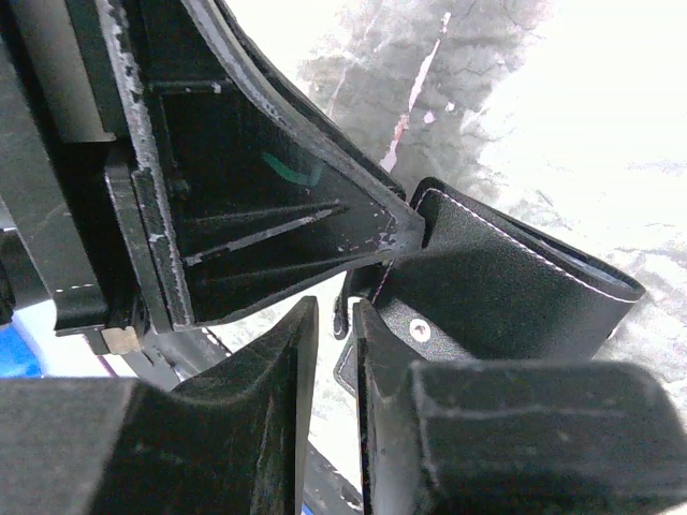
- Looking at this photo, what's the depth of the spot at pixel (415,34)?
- The scene depth at the spot at pixel (415,34) is 147 millimetres.
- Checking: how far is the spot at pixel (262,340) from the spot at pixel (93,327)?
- Taking depth into account, the spot at pixel (262,340) and the spot at pixel (93,327) are 37 millimetres apart.
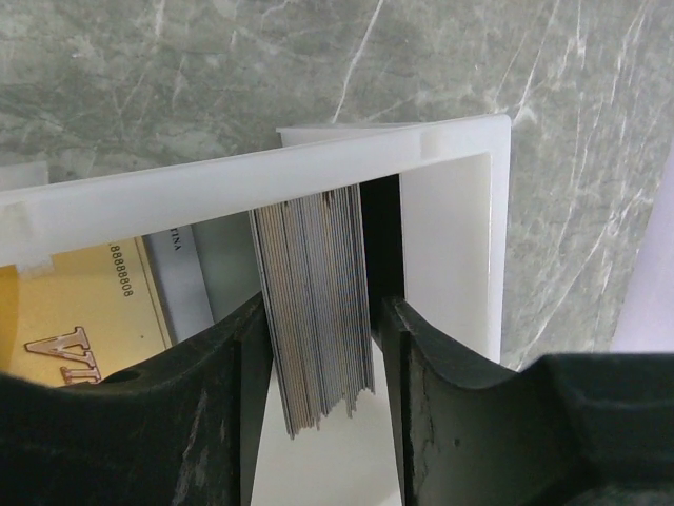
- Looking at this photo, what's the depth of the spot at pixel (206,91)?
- The scene depth at the spot at pixel (206,91) is 146 millimetres.
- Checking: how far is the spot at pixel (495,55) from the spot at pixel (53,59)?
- Taking depth into account, the spot at pixel (495,55) and the spot at pixel (53,59) are 206 millimetres apart.
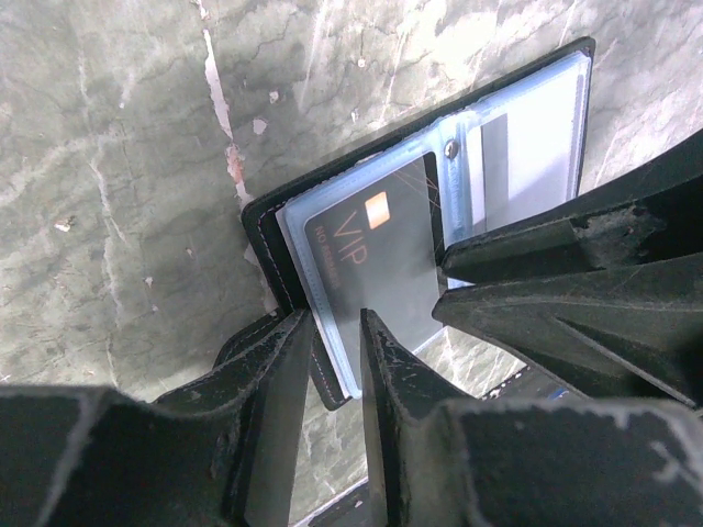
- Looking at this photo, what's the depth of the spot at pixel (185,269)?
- The scene depth at the spot at pixel (185,269) is 123 millimetres.
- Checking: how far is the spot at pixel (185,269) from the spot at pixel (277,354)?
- Taking depth into account, the spot at pixel (185,269) and the spot at pixel (277,354) are 42 millimetres apart.
